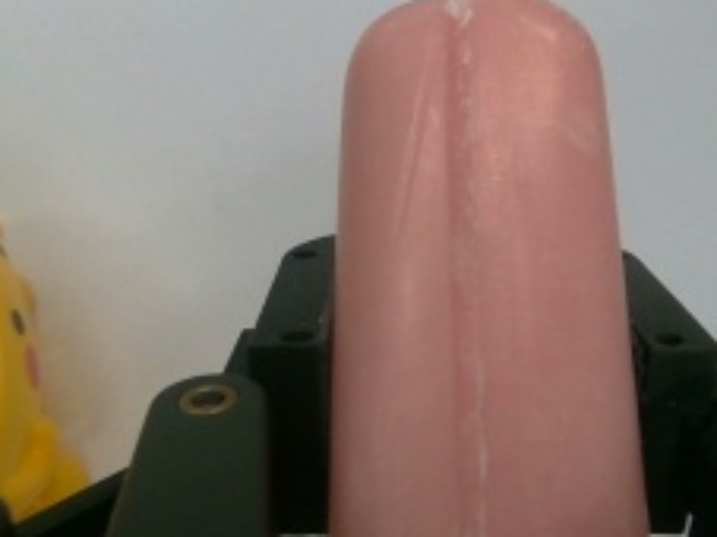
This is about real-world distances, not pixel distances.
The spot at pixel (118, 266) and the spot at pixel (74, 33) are 10.3 cm apart.
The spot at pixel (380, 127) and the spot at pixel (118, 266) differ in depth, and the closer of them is the spot at pixel (380, 127).
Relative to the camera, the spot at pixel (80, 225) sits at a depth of 22.1 cm.
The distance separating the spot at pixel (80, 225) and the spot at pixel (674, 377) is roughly 19.1 cm.
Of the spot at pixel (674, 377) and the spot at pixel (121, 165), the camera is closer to the spot at pixel (674, 377).
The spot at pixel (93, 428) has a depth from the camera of 18.9 cm.
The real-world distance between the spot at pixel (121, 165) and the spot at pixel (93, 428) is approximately 8.8 cm.
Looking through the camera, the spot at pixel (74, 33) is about 26.3 cm away.
